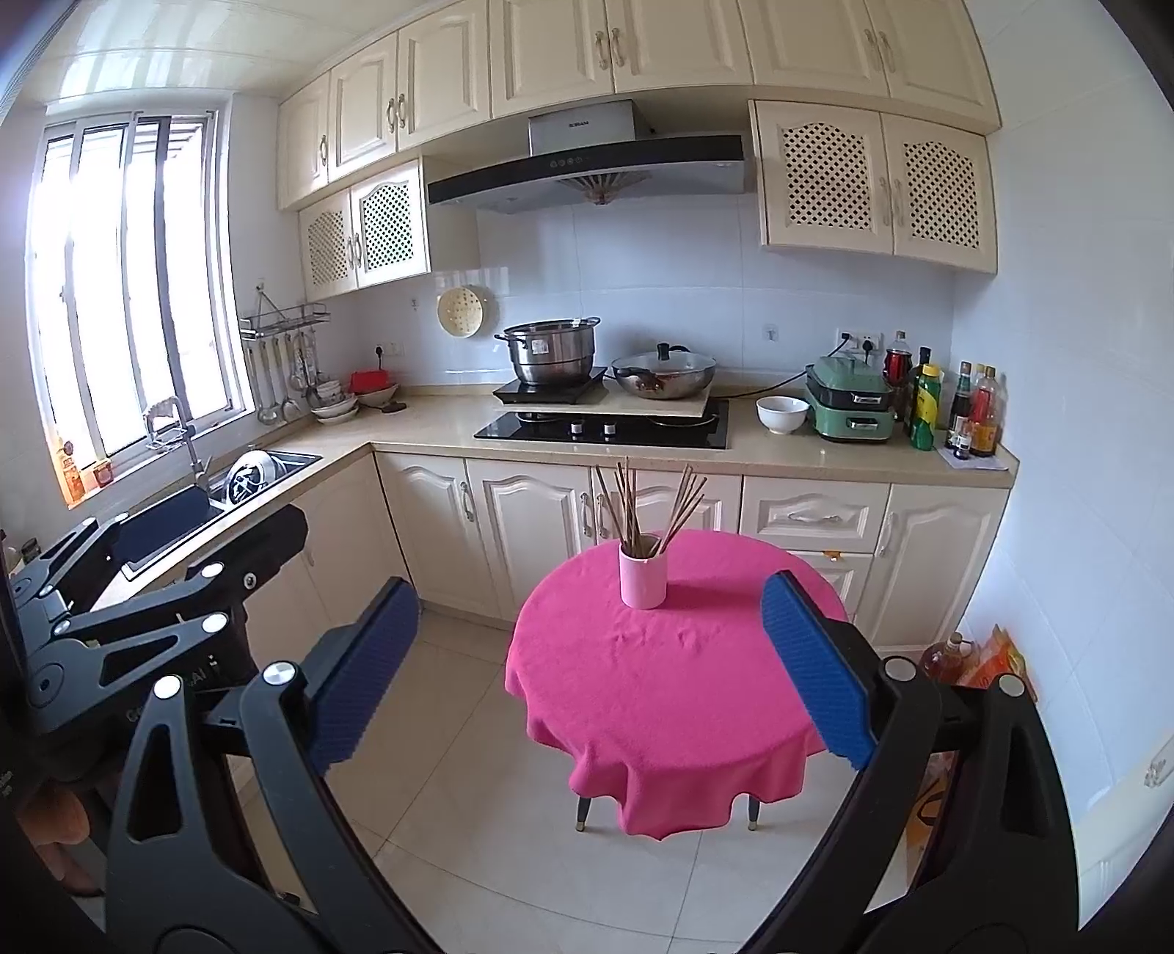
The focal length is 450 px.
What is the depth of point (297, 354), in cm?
160.3
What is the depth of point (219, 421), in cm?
130.7
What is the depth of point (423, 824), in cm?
83.6
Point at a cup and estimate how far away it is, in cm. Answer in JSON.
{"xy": [642, 577], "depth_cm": 70.3}
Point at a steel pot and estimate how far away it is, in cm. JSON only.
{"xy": [548, 352], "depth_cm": 130.5}
